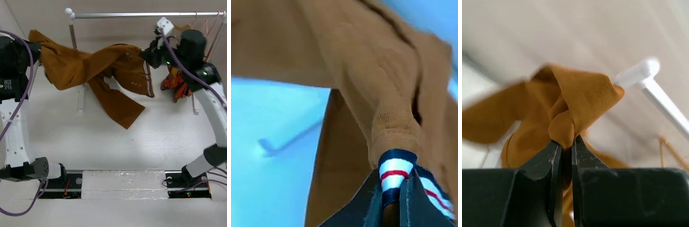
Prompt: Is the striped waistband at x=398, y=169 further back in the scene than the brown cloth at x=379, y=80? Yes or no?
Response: no

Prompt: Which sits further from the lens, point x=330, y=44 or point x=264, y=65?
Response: point x=264, y=65

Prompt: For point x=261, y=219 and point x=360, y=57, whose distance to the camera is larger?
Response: point x=261, y=219

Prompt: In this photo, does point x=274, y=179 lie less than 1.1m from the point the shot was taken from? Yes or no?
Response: yes

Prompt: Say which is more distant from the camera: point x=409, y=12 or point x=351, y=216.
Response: point x=409, y=12

